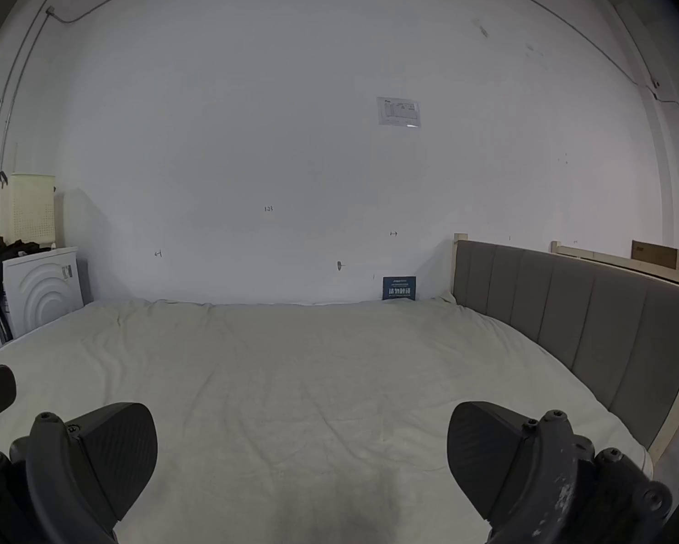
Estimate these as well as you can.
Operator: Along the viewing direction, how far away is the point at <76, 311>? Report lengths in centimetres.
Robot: 81.8 cm
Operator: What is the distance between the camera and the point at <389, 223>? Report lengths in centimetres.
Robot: 126.2 cm
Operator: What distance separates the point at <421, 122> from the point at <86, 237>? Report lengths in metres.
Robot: 2.119 m
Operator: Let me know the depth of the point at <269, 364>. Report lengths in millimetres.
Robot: 644 mm
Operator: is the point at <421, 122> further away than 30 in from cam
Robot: yes
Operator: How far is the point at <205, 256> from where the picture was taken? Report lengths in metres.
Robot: 1.201 m
